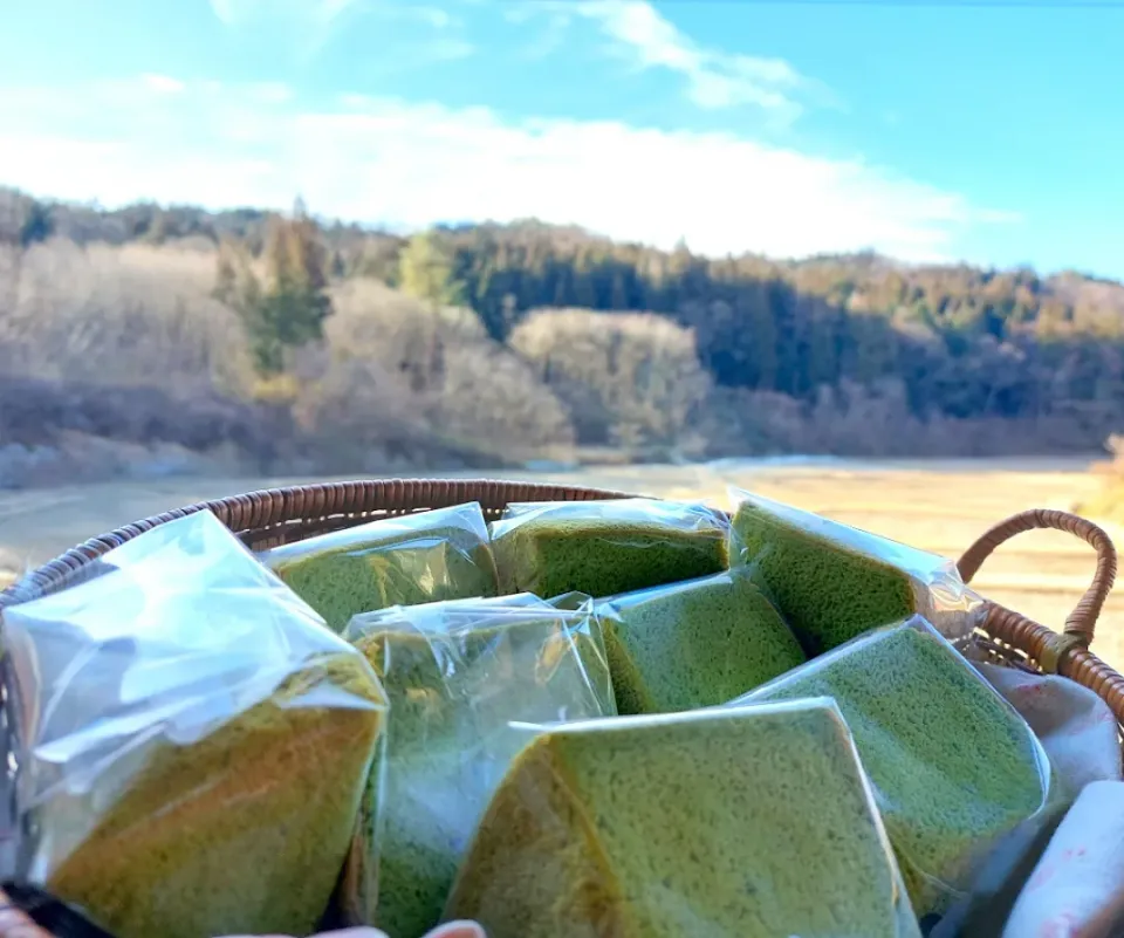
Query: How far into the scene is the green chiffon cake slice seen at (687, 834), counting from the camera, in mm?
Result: 301mm
